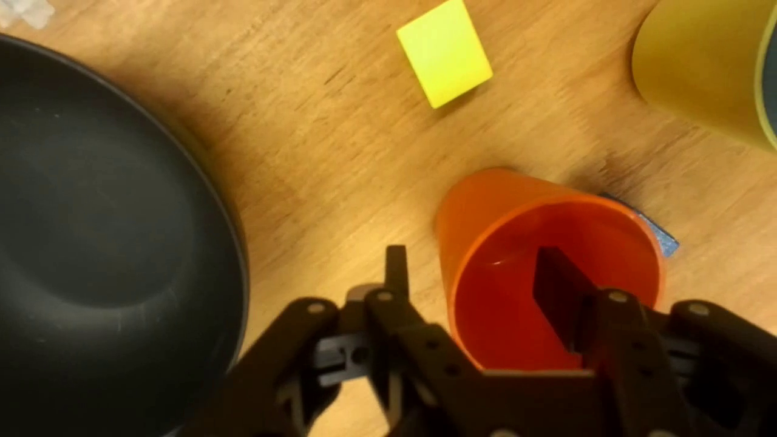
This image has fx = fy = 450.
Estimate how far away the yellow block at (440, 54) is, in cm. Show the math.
Actual size ≈ 2.8 cm
Edge pixels: (413, 68), (477, 37)
Apparent size = √((477 - 413)² + (68 - 37)²) = 71 px
Depth = focal length · actual size / apparent size = 450 · 2.8 / 71 = 17.7 cm
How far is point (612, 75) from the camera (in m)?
0.214
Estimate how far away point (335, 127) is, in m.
0.211
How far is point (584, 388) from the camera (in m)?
0.092
